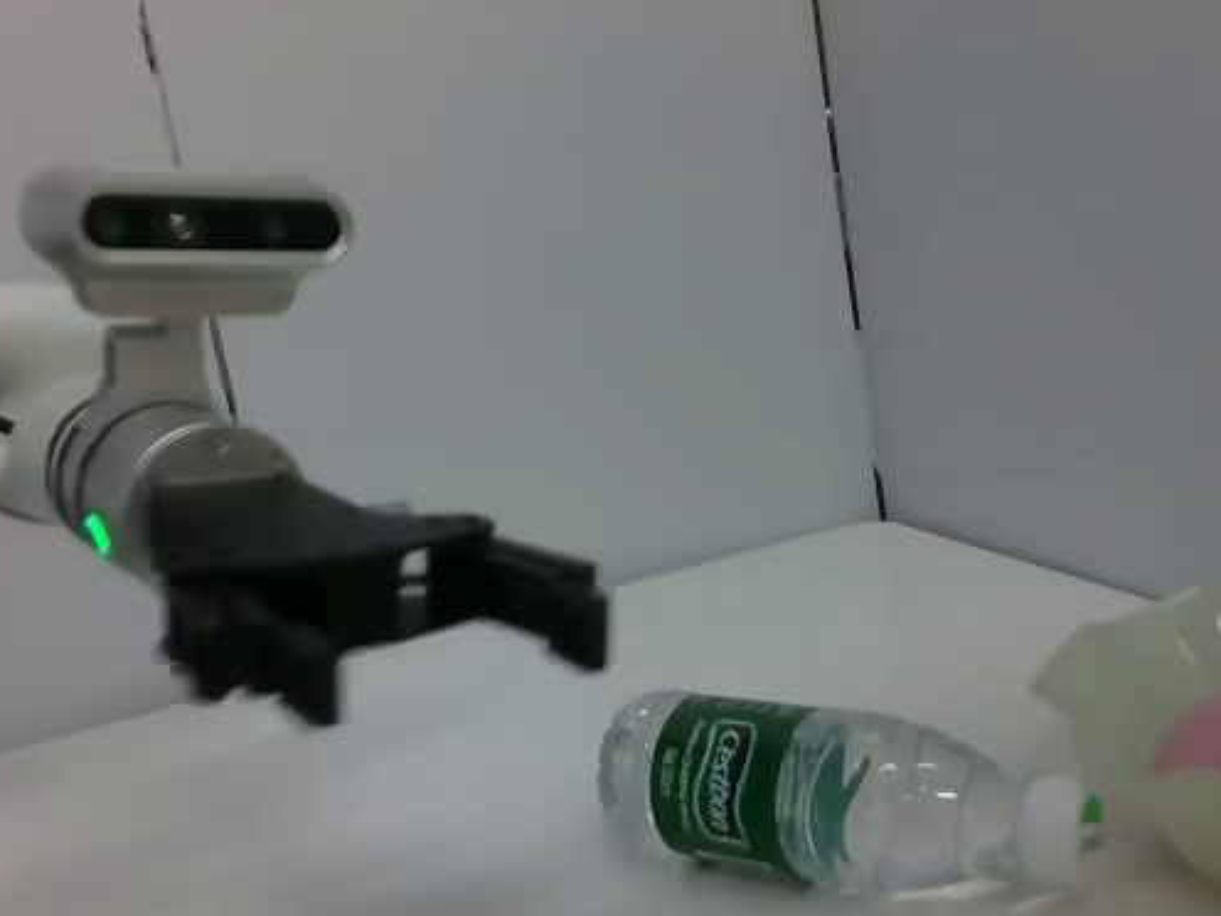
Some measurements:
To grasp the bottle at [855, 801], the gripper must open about 0.061 meters.
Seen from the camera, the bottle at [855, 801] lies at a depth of 0.504 meters.
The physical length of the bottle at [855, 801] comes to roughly 0.179 meters.
